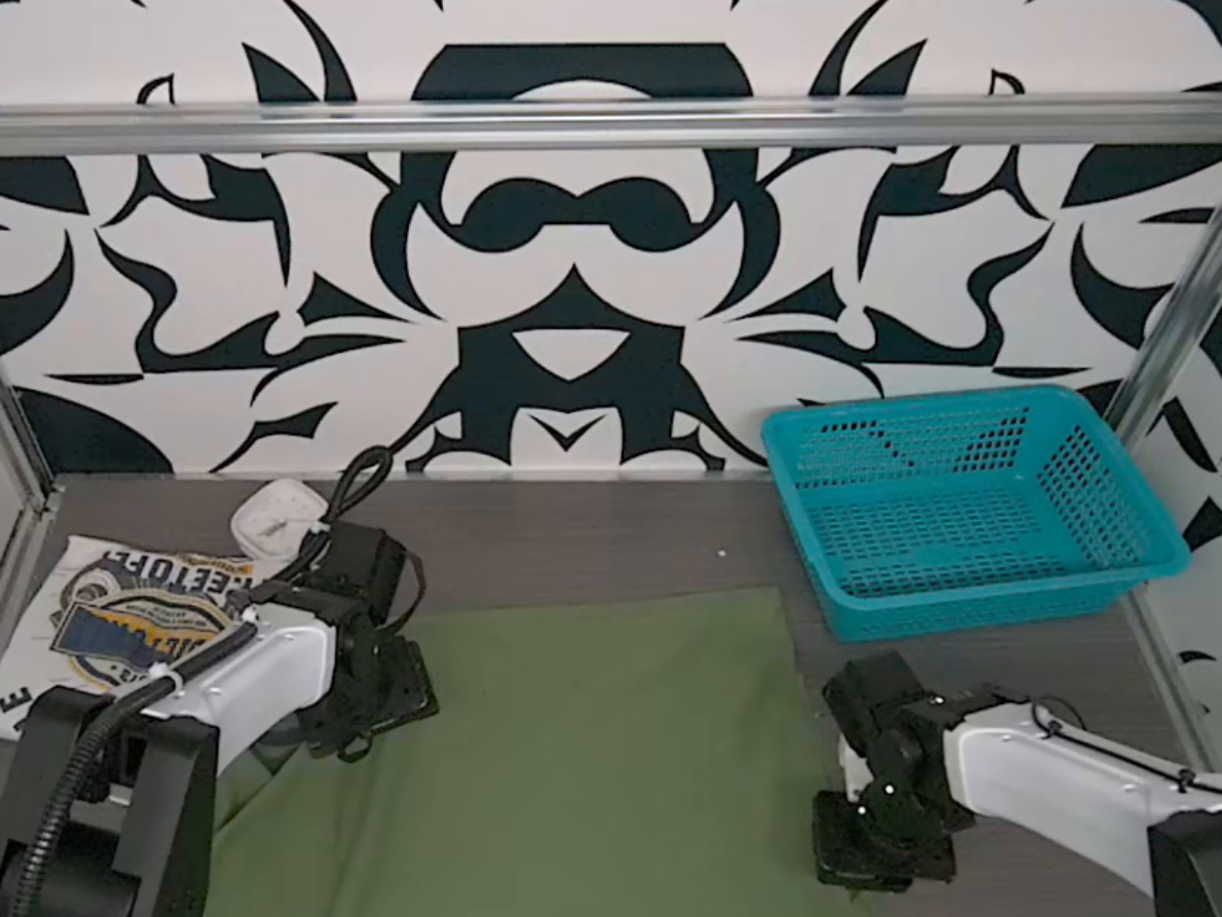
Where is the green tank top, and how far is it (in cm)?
(608, 869), 94.5 cm
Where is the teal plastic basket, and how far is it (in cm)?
(1001, 505), 121.7 cm
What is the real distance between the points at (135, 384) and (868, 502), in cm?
79.2
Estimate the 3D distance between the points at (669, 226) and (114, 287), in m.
0.54
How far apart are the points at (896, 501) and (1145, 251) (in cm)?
32.9
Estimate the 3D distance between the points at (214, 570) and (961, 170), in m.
0.80
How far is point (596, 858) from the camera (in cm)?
94.2
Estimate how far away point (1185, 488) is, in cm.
111.6
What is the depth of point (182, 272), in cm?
109.2
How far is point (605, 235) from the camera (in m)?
1.06
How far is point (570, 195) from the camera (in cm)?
103.0
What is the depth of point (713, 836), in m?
0.96
